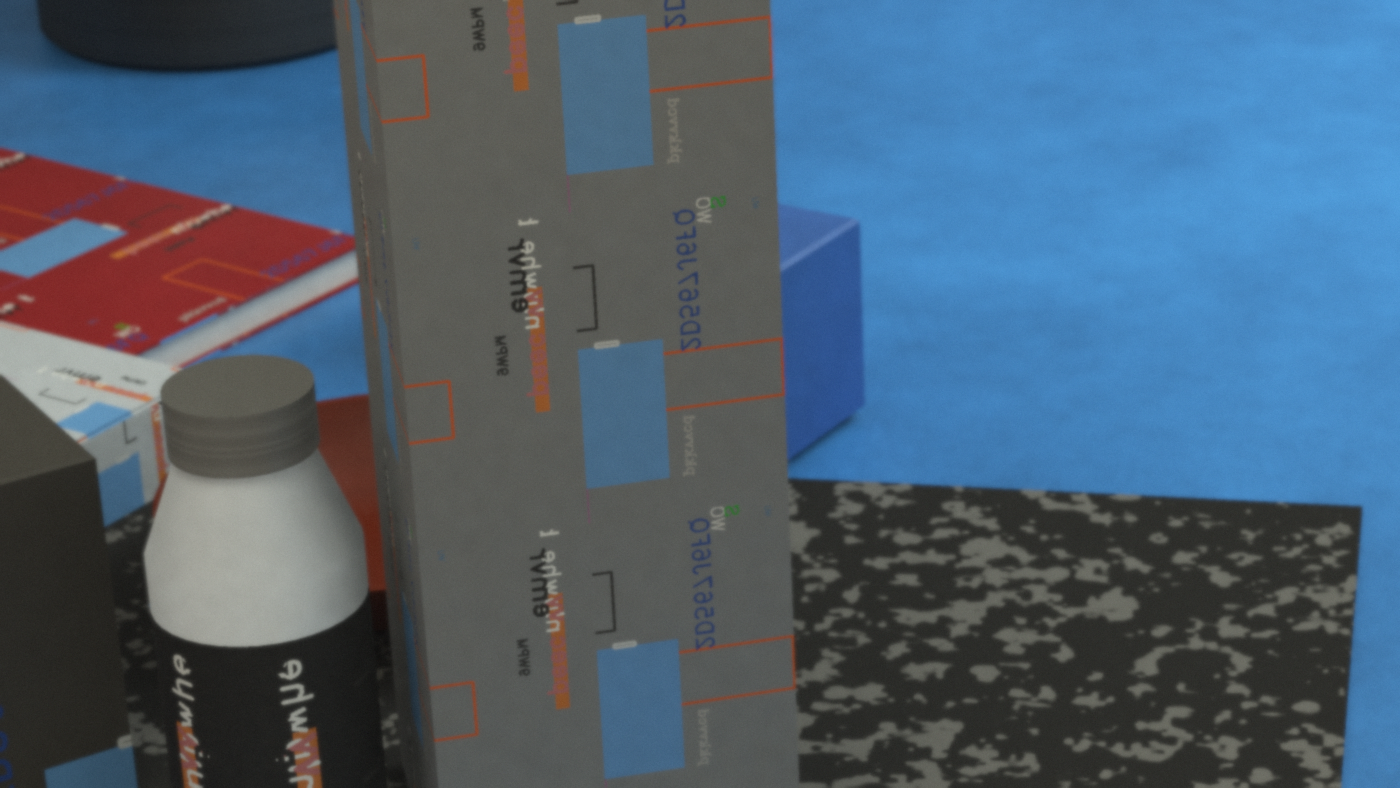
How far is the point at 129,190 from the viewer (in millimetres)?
1089

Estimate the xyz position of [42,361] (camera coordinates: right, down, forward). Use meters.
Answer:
(-0.172, -0.009, 0.928)

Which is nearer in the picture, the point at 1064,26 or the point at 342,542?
the point at 342,542

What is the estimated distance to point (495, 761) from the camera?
704 mm

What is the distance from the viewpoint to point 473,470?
0.678 meters

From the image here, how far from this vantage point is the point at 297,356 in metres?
0.995

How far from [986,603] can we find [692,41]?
0.749 ft

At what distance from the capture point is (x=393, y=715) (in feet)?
2.627

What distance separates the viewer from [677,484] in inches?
27.10

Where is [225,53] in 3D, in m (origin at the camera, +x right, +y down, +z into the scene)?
(-0.163, -0.117, 1.219)

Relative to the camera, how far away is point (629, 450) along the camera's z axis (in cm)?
68.3

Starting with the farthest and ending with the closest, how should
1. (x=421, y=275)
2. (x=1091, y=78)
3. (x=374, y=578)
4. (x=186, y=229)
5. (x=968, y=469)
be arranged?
(x=1091, y=78), (x=186, y=229), (x=968, y=469), (x=374, y=578), (x=421, y=275)

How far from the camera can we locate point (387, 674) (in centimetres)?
81.9

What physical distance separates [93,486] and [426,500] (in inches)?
3.93

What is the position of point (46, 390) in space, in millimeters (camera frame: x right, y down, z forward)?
(-168, -1, 911)

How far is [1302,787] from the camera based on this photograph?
0.755 m

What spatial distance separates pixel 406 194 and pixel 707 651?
11.6cm

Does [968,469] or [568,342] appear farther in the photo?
[968,469]

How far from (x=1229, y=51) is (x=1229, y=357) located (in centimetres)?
25.8

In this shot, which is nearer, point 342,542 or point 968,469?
point 342,542

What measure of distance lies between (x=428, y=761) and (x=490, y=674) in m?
0.032

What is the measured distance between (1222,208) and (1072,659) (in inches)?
11.47

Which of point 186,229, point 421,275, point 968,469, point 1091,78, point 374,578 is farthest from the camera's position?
point 1091,78
